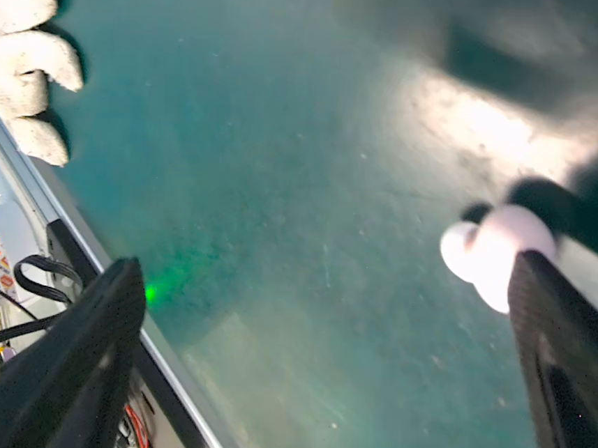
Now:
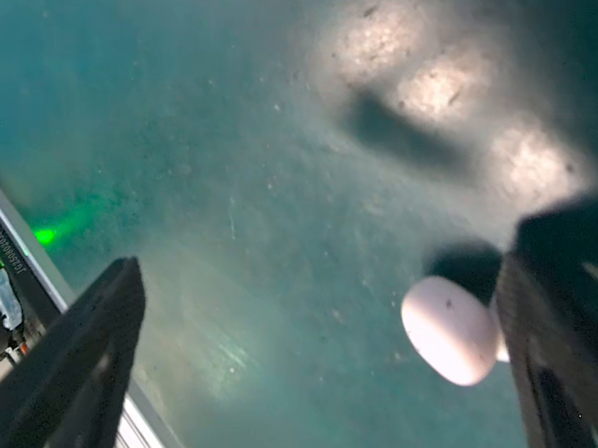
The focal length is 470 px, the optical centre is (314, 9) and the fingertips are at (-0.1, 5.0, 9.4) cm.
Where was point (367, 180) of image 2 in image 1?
[455, 220]
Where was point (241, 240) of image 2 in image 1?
[337, 288]
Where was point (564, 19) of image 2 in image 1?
out of view
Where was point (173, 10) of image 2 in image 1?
[263, 73]
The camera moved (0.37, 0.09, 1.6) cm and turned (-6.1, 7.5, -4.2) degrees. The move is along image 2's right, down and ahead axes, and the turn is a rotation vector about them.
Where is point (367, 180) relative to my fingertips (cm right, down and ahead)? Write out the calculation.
Same point in image 1: (455, 220)
Lens distortion: small, but non-square pixels can throw off triangulation
Estimated depth ≈ 11.5 cm
Right of the camera ≈ 1.3 cm
Down from the camera ≈ 3.9 cm
Offset = (right, down, depth) − fingertips = (1.3, 3.9, 11.5) − (-0.1, 5.0, 9.4) = (1.4, -1.1, 2.1) cm
If I closed now, would that point be between the fingertips? no
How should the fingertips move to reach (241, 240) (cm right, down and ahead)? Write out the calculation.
Same point in image 1: (337, 288)
Lens distortion: small, but non-square pixels can throw off triangulation
Estimated depth ≈ 15.2 cm
Right of the camera ≈ -2.4 cm
Down from the camera ≈ 7.0 cm
Offset = (right, down, depth) − fingertips = (-2.4, 7.0, 15.2) − (-0.1, 5.0, 9.4) = (-2.3, 2.0, 5.8) cm
If I closed now, would that point be between the fingertips? no
